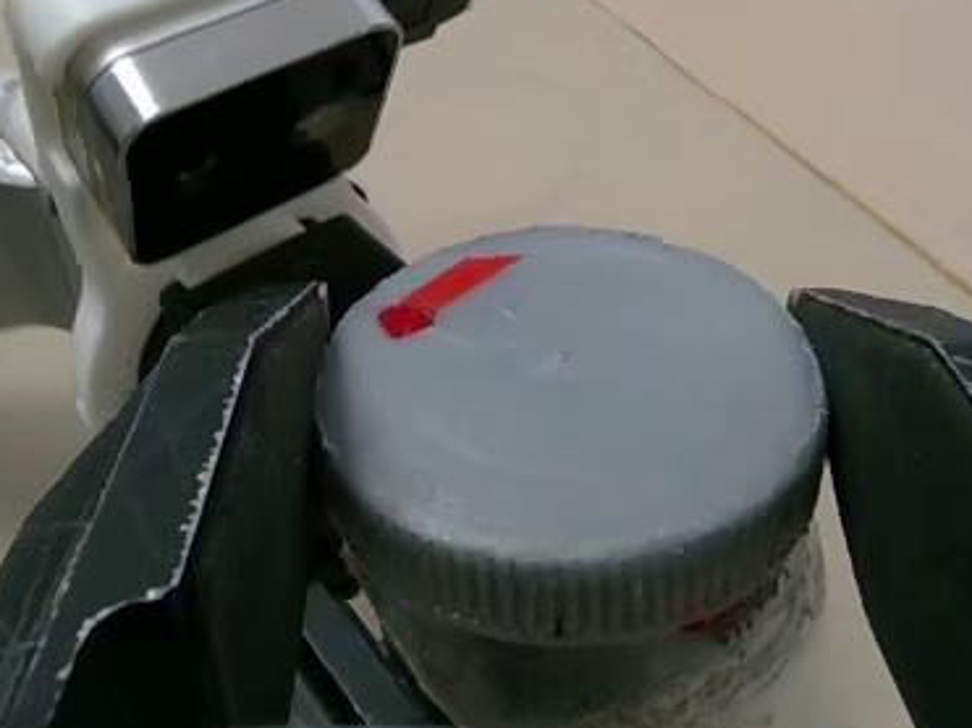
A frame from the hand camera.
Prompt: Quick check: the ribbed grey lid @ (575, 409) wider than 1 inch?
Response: Yes.

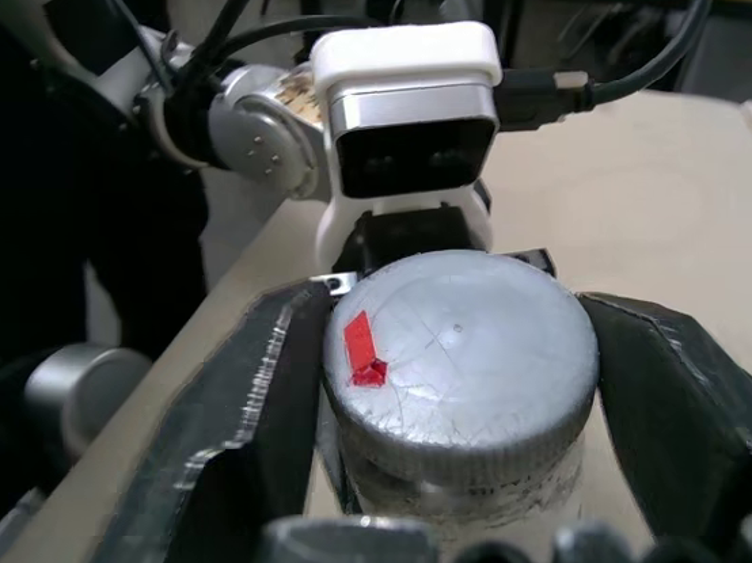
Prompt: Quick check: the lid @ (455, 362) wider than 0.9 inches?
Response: Yes.

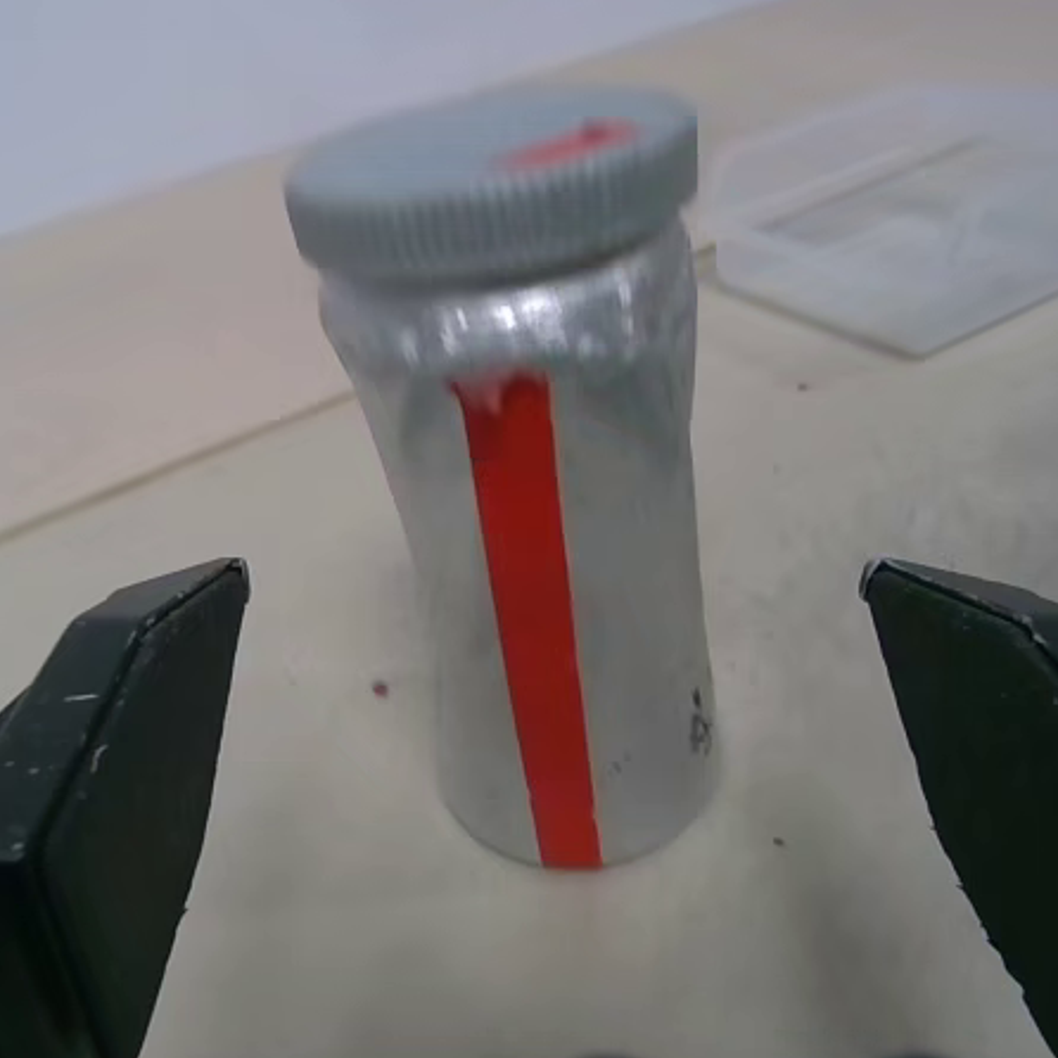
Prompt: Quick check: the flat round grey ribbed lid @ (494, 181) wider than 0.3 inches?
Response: Yes.

